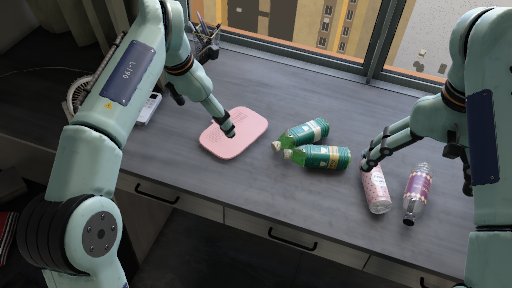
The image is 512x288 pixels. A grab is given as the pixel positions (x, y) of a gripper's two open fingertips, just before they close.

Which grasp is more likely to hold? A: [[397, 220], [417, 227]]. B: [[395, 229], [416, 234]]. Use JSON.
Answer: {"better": "A", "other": "misses"}

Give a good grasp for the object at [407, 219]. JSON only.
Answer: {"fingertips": [[399, 217], [416, 227]]}

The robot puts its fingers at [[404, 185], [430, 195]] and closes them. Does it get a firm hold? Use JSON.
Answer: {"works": true}

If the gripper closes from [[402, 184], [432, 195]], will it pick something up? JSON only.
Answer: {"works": true}

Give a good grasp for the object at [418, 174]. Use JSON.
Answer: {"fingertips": [[403, 185], [431, 196]]}

